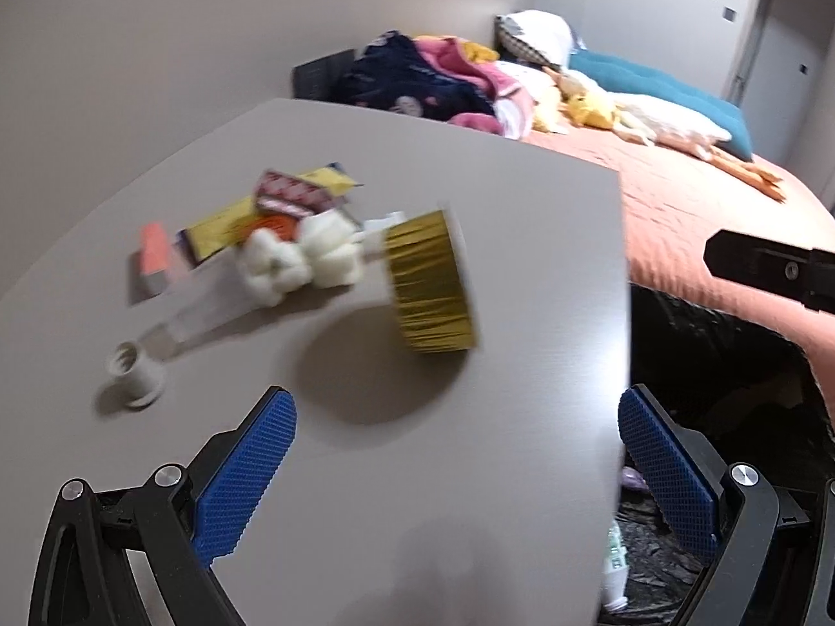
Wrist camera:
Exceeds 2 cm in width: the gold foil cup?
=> Yes.
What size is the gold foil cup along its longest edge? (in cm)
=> 6.4
